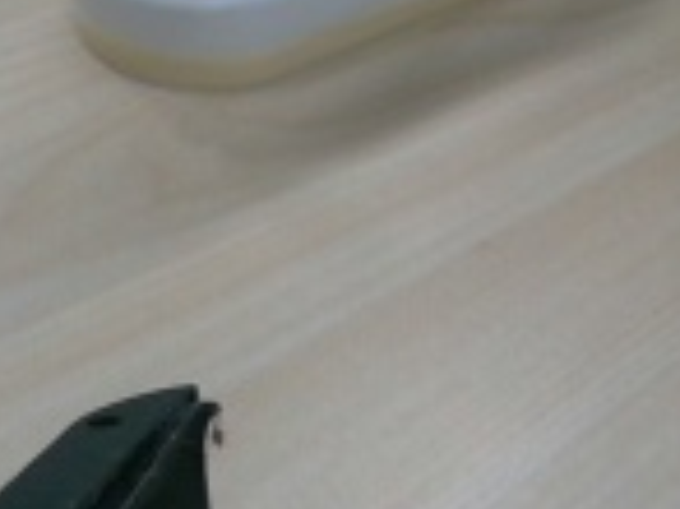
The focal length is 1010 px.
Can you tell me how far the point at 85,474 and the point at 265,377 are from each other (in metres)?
0.136

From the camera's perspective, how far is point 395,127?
0.855 ft

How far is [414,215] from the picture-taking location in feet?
0.785

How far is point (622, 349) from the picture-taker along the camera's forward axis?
21.4cm

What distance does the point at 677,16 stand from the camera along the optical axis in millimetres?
307

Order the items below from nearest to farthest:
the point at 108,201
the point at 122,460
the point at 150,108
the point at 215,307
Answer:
the point at 122,460 → the point at 215,307 → the point at 108,201 → the point at 150,108

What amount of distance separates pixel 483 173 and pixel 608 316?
5.2 cm

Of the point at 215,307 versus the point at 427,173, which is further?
the point at 427,173

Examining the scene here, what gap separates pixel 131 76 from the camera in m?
0.267

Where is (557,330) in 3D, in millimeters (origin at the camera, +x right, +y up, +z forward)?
(48, -17, 216)

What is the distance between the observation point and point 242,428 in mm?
196

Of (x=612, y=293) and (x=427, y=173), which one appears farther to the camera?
(x=427, y=173)

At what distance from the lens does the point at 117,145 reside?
0.249 meters

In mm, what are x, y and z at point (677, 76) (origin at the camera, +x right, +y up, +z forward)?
(97, 51, 285)

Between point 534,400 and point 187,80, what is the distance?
0.396 feet

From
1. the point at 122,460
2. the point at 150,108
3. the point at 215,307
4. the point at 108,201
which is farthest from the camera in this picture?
the point at 150,108

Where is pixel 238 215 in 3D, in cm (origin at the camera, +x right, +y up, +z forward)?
(-2.2, 0.8, 23.6)

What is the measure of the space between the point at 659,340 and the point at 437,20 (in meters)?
0.122

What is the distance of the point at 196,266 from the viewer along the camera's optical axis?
0.224 m

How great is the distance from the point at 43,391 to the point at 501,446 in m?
0.089

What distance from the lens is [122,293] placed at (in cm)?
21.8

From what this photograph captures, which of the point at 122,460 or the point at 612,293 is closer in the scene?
the point at 122,460

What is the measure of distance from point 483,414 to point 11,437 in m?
0.089
